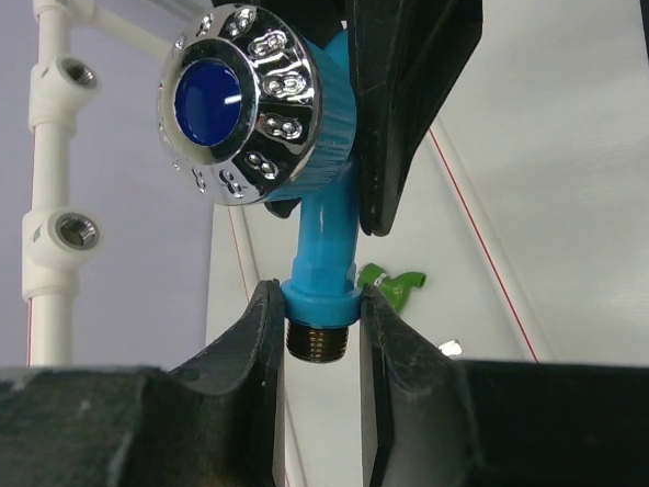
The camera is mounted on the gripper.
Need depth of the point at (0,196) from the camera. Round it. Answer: ~58 cm.
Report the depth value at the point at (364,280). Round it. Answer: ~55 cm.
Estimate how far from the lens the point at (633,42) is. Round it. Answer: ~42 cm.
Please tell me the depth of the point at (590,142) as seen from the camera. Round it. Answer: ~44 cm.
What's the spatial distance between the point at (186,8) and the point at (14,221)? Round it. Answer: ~50 cm.
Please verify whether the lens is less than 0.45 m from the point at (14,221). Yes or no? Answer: No.
